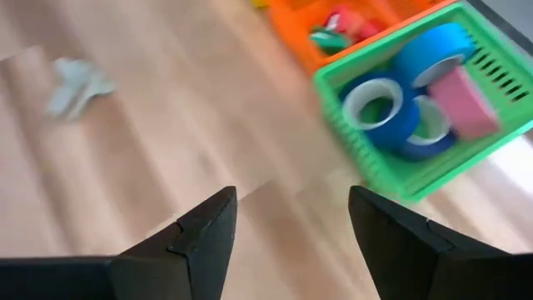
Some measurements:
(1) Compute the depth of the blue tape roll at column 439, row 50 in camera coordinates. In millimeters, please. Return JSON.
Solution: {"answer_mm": 203}
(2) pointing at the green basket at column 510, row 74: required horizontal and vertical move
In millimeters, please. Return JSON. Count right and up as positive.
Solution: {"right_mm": 182, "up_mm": 37}
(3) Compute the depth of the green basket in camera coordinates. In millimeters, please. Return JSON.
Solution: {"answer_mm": 217}
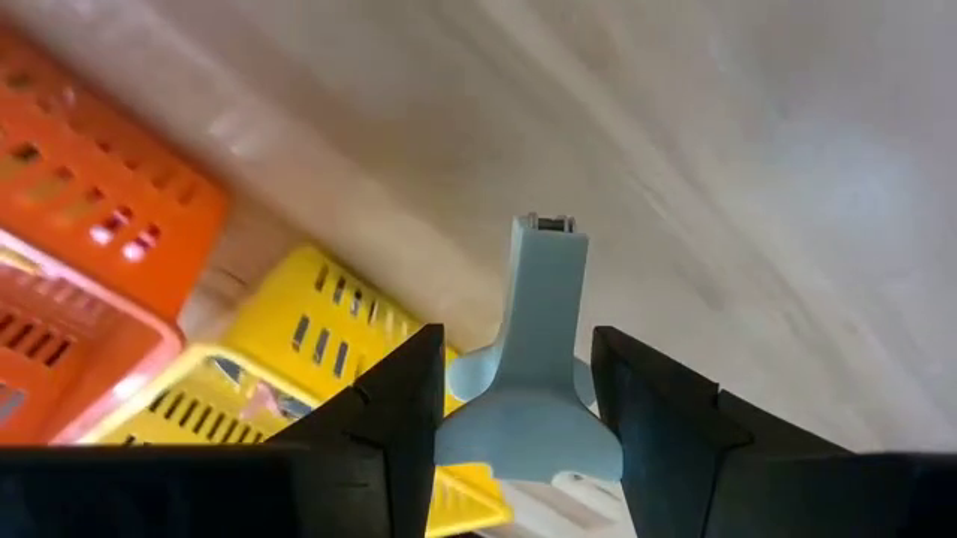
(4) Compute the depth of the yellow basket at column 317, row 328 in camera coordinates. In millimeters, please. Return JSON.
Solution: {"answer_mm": 140}
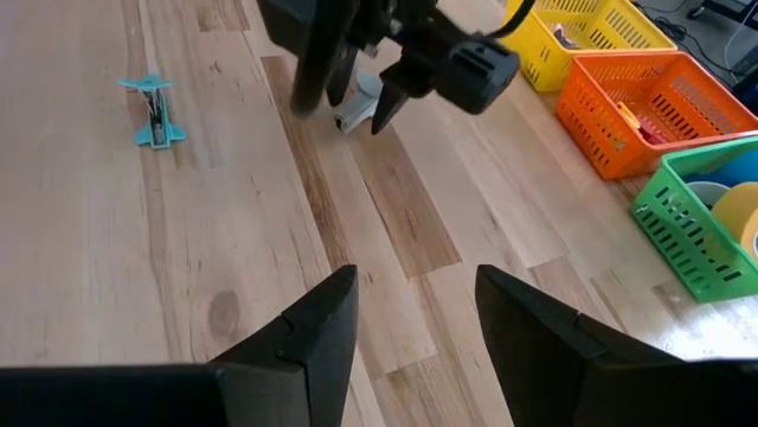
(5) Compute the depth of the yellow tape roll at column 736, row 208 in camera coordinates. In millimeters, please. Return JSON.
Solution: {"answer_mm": 252}
